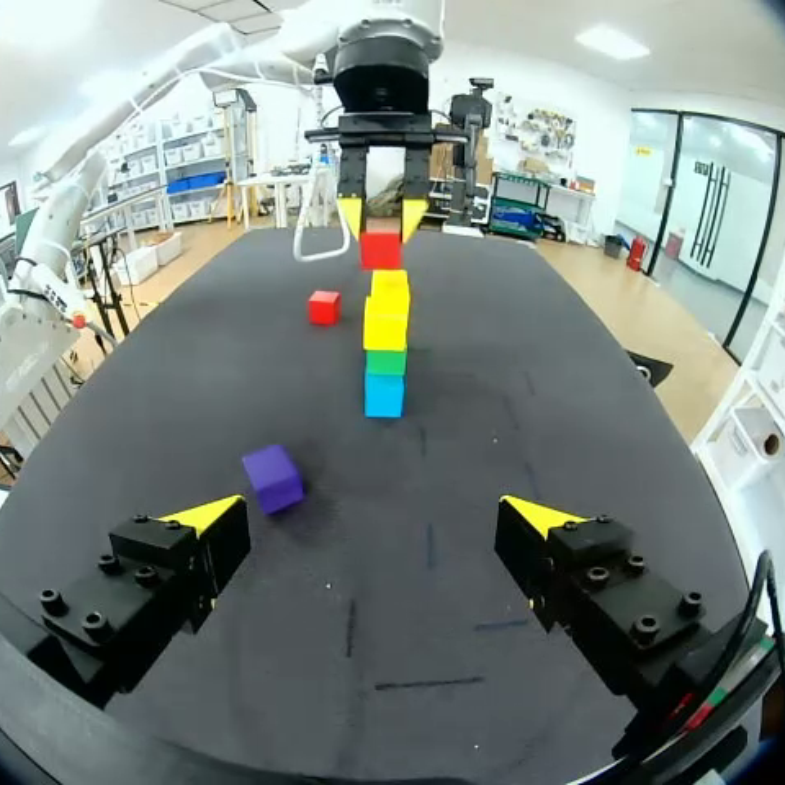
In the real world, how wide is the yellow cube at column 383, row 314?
about 1.1 inches
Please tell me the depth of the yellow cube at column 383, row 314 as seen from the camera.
about 9.5 inches
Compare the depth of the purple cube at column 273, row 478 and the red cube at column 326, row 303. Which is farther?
the red cube
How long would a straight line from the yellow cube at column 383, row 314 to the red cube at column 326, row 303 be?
about 6.3 inches
